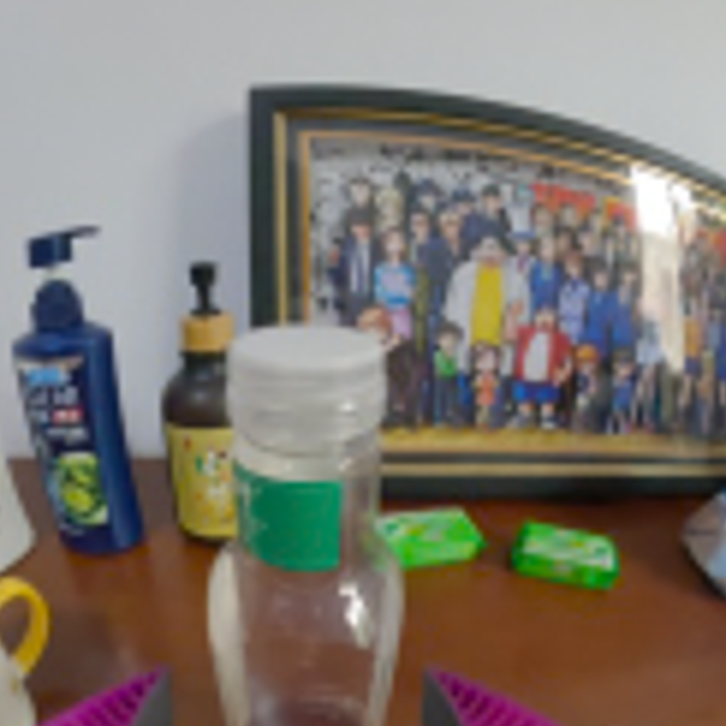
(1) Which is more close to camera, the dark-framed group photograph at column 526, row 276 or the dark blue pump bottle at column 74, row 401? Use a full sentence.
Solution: Of the dark-framed group photograph at column 526, row 276 and the dark blue pump bottle at column 74, row 401, the camera is closer to the dark blue pump bottle.
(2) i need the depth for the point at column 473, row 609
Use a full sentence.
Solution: The point at column 473, row 609 has a depth from the camera of 0.310 meters.
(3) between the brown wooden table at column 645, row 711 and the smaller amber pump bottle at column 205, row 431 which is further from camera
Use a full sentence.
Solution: As for the brown wooden table at column 645, row 711 and the smaller amber pump bottle at column 205, row 431, the farther away is the smaller amber pump bottle.
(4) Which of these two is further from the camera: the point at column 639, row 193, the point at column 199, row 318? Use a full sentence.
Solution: In this photo, of the point at column 639, row 193 and the point at column 199, row 318, the more distant one is the point at column 639, row 193.
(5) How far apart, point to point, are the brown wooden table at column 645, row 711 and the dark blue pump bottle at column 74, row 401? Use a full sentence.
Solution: A string stretched from the brown wooden table at column 645, row 711 to the dark blue pump bottle at column 74, row 401 would measure 0.409 meters.
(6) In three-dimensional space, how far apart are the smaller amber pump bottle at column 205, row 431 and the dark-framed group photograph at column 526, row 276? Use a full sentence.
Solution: distance from the smaller amber pump bottle at column 205, row 431 to the dark-framed group photograph at column 526, row 276 is roughly 0.286 meters
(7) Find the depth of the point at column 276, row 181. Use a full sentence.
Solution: From the viewpoint of this photo, the point at column 276, row 181 is 0.378 meters away.
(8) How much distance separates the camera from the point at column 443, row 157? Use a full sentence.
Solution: In camera coordinates, the point at column 443, row 157 has a depth of 0.401 meters.
